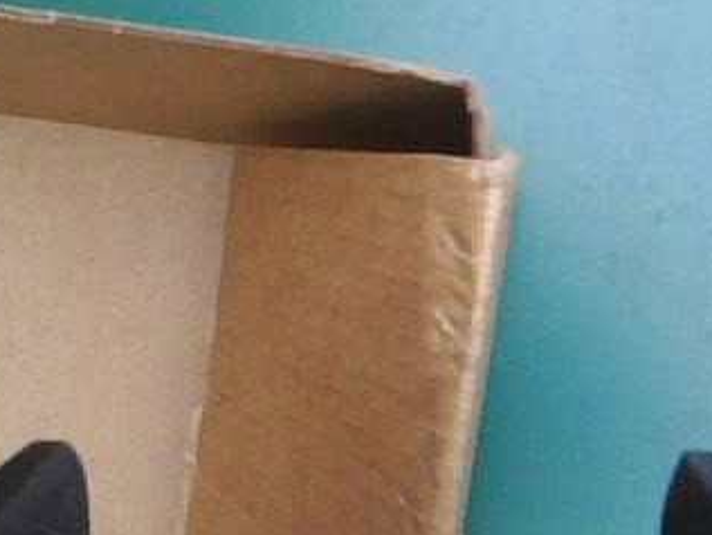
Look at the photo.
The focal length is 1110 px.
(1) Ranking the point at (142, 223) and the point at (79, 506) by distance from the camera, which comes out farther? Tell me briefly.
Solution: the point at (142, 223)
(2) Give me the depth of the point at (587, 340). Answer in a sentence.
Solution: Its depth is about 10.4 inches.
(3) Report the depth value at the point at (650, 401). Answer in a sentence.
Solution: I'd estimate 10.3 inches.
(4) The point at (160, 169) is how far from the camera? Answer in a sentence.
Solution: I'd say 10.8 inches.
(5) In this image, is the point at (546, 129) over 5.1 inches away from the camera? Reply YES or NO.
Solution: YES.
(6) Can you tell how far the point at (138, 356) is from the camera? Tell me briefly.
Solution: Close to 10.9 inches.
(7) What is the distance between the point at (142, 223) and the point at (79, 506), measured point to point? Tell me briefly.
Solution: About 6.4 inches, straight-line.
